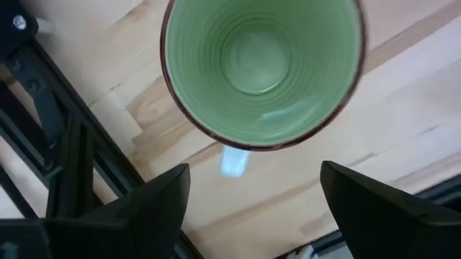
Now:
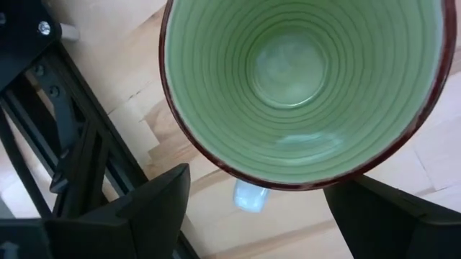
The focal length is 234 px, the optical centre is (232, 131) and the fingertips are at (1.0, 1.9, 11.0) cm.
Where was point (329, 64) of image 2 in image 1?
[290, 56]
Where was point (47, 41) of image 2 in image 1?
[23, 35]
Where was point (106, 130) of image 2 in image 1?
[90, 121]
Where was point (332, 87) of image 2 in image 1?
[292, 75]
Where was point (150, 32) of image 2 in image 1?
[130, 27]
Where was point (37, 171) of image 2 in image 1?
[11, 167]
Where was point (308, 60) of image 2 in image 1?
[273, 52]
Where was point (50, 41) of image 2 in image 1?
[26, 35]
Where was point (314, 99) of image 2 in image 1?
[279, 85]
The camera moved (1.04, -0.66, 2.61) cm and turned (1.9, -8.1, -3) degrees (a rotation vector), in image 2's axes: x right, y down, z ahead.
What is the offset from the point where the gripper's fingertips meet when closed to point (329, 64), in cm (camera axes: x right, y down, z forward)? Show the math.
In image 1: (290, 56)
Lens distortion: small
With the camera's turn undone = (290, 56) rotated by (-1.9, 8.1, 3) degrees = (330, 65)
Disparity in x = 330 - 329 = 1 px, too small to triangulate
Depth by eye ≈ 13.1 cm
Right of the camera = (x - centre x) × depth / focal length = (329 - 232) × 13.1 / 234 = 5.4 cm
Down from the camera = (y - centre y) × depth / focal length = (64 - 131) × 13.1 / 234 = -3.8 cm
From the fingertips = (right, down, depth) - fingertips = (5.4, -3.8, 13.1) - (1.0, 1.9, 11.0) = (4.4, -5.7, 2.1) cm
Is that point where the fingertips would close? no
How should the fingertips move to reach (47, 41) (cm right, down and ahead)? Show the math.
In image 1: (23, 35)
Lens distortion: small
With the camera's turn undone = (23, 35) rotated by (-1.9, 8.1, 3) degrees = (82, 44)
Disparity in x = 82 - 47 = 35 px
Pixels from centre = 82 - 232 = -150 px
Depth = (focal length × move right - pixels from centre × move ahead) / disparity = (234 × 1.04 - (-150) × 2.61) / 35 = (243.36 - (-391.5)) / 35 = 634.86 / 35 = 18.1 cm
Right of the camera ≈ -14.6 cm
Down from the camera ≈ -7.1 cm
From the fingertips = (right, down, depth) - fingertips = (-14.6, -7.1, 18.1) - (1.0, 1.9, 11.0) = (-15.6, -9.0, 7.1) cm
Is that point where the fingertips would close? no
